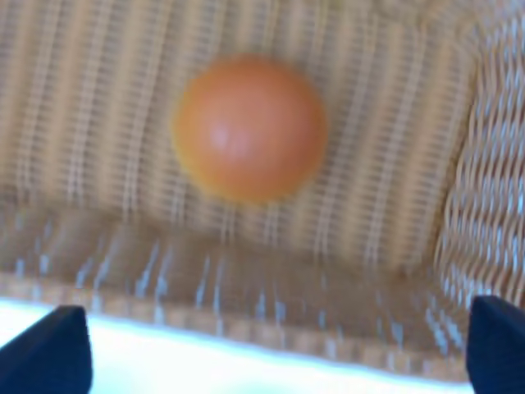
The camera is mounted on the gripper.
1. How far should you strafe to line up with the tan basket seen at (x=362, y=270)?
45 mm to the right
2. Estimate how much forward motion is left before the fingertips draw even with the orange.
88 mm
3. Sideways and up-down adjustment to point the claw at the orange?
8 mm to the left / 25 mm up
4. Tool tip moves 50 mm along its heading. Still short of the tan basket afterwards? (Y/N)
Y
